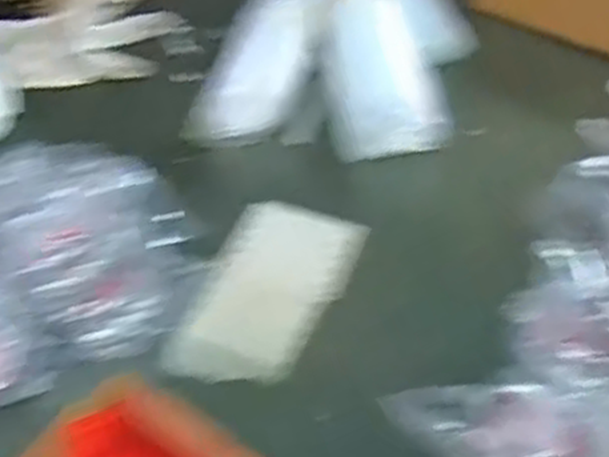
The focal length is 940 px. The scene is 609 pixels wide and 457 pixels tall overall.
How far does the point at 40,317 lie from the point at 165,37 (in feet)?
1.01

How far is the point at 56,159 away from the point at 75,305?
131mm

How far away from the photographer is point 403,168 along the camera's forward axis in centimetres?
73.1

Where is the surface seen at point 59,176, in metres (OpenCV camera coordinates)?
(-0.178, -0.038, 0.681)

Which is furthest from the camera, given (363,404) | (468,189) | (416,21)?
(416,21)

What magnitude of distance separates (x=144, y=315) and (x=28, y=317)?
0.08 metres

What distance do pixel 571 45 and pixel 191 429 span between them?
486 millimetres

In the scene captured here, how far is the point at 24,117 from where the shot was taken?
80.0cm

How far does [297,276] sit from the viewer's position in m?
0.69

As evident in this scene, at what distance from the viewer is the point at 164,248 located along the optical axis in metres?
0.68

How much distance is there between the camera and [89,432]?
54.0 centimetres

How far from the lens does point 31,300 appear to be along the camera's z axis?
0.64m

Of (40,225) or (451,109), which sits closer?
(40,225)

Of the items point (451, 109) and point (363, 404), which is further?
point (451, 109)

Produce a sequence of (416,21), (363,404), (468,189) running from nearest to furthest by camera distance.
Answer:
(363,404) < (468,189) < (416,21)

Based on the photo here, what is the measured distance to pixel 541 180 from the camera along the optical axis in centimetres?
68.5

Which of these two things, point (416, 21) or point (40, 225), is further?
point (416, 21)

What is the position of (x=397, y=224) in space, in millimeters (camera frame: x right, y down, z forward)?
(71, -3, 718)

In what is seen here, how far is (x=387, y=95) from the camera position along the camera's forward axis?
73.8 centimetres

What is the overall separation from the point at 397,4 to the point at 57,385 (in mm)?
408

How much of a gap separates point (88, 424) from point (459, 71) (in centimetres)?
40.6

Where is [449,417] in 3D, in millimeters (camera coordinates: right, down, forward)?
(89, 117, 582)

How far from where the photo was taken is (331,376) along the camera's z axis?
0.65 m
